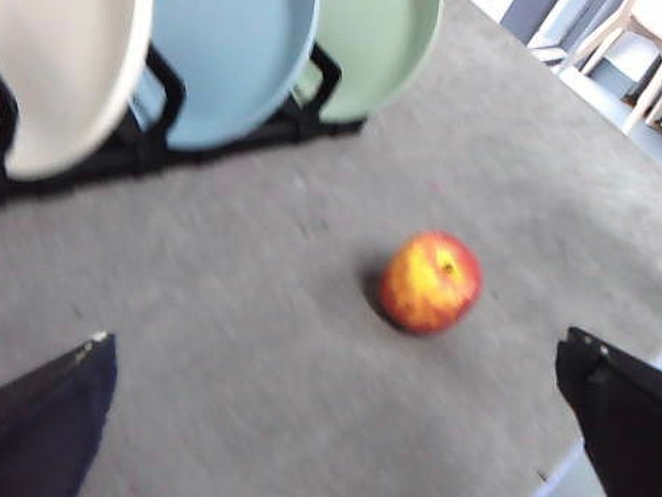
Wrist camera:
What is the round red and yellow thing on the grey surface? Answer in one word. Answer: Apple
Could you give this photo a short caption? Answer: Fruit beside a rack of pastel dishes
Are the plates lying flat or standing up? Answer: Standing up in a rack
Using the camera on my hand, how far up or down is the white plate at [47, 10] from where I point (cm)? Answer: 4.8 cm up
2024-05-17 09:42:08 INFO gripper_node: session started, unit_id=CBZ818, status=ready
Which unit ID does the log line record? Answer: The log line records the unit ID CBZ818.
Side of the white plate at [47, 10] with respect to the end effector: left or right? Answer: left
